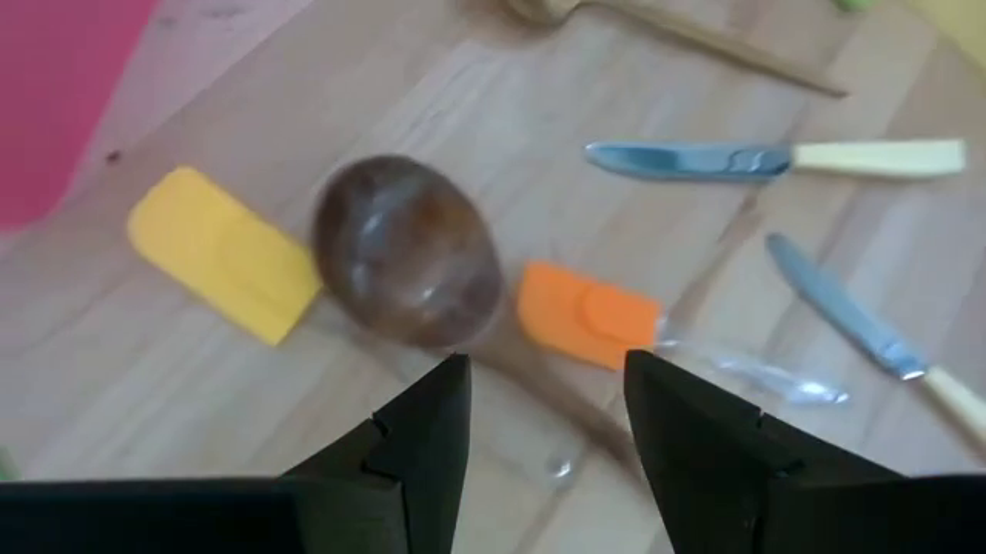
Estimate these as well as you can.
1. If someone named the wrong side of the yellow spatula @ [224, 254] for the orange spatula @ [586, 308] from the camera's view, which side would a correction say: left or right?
right
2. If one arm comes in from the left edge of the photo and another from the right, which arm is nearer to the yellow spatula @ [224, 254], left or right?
left
